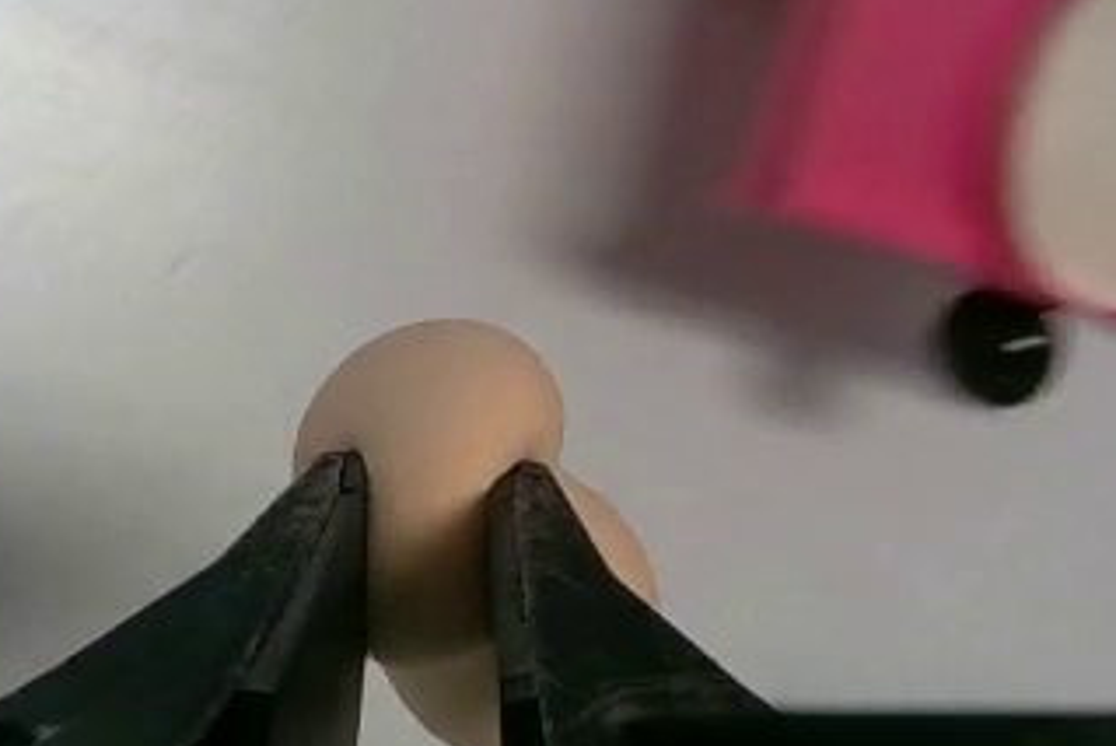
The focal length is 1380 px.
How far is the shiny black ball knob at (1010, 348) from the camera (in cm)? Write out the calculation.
True size ≈ 2.8 cm
Edges: (939, 348), (1058, 348)
Apparent size = 1058 − 939 = 119 px
Depth = focal length × true size ÷ apparent size = 1380 × 2.8 ÷ 119 = 32.5 cm
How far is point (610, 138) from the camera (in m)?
0.359
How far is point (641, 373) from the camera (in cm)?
36.7
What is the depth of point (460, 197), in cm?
33.7
